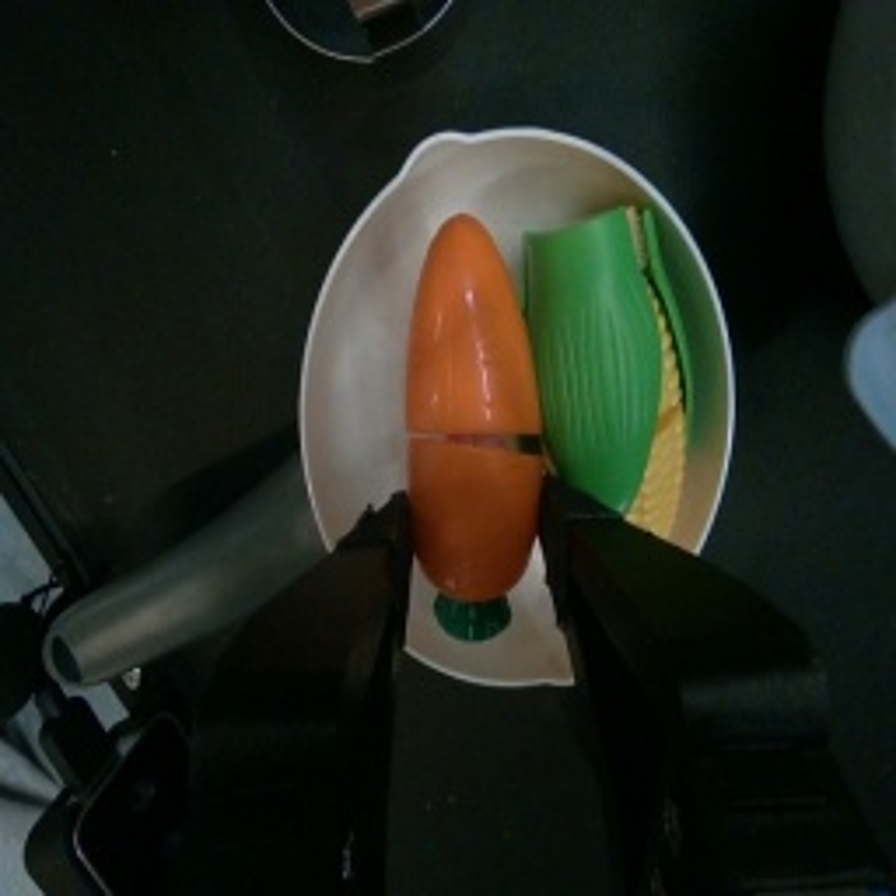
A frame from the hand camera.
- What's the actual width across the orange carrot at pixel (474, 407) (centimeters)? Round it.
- around 3 cm
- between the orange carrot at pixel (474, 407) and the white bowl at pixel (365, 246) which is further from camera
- the white bowl
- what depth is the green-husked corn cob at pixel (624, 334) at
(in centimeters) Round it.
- around 14 cm
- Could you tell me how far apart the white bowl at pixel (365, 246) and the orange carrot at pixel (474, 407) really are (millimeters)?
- around 52 mm
